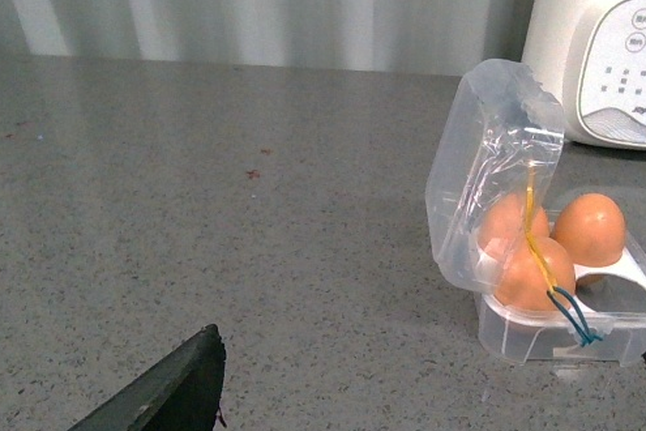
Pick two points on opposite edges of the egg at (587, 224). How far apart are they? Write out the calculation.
Actual size ≈ 4.1 cm
Edge pixels: (571, 204), (617, 260)
Apparent size = sqrt((617 - 571)^2 + (260 - 204)^2) = 72 px
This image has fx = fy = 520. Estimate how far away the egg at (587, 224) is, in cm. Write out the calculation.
Distance from the camera = focal length * actual size / apparent size = 520 * 4.1 / 72 = 29.6 cm
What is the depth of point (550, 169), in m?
0.20
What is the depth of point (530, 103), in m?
0.20
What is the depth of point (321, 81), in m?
0.71
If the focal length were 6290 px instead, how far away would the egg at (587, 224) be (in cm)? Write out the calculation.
Distance from the camera = focal length * actual size / apparent size = 6290 * 4.1 / 72 = 358.2 cm
